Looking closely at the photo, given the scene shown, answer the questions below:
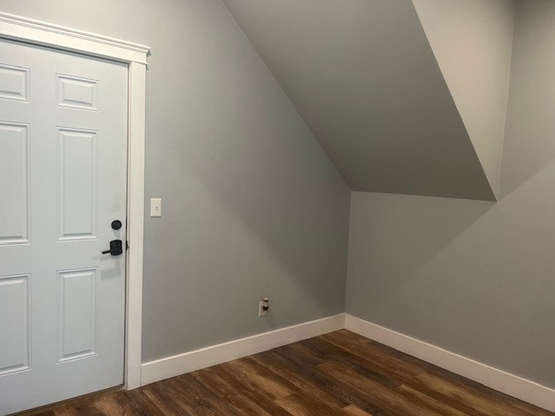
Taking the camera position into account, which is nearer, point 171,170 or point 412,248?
point 171,170

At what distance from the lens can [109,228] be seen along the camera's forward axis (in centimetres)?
254

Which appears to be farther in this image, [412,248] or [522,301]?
[412,248]

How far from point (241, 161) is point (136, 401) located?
169 centimetres

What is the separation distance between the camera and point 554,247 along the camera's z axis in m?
2.59

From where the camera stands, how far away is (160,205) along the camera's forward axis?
8.88 feet

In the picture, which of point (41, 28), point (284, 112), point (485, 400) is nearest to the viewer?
point (41, 28)

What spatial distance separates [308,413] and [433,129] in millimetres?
1907

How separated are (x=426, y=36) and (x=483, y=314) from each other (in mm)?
1904

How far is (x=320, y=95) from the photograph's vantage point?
3.08 meters

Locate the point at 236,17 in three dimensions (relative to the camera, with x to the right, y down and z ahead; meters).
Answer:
(-0.28, -1.32, 2.95)

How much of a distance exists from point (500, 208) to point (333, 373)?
1.61 meters

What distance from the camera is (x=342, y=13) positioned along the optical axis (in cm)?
243

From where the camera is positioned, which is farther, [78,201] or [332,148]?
[332,148]

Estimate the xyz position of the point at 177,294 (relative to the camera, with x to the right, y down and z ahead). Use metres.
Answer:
(-0.67, 0.58, 2.84)

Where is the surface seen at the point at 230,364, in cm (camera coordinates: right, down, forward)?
(-34, 113, 308)

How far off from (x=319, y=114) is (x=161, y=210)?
140 centimetres

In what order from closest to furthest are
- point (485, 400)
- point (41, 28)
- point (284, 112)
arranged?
1. point (41, 28)
2. point (485, 400)
3. point (284, 112)

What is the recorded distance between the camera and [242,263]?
125 inches

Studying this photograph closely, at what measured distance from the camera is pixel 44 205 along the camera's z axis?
2.31 metres

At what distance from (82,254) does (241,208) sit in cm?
112

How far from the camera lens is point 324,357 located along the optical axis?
326 cm

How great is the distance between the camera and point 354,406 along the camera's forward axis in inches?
101
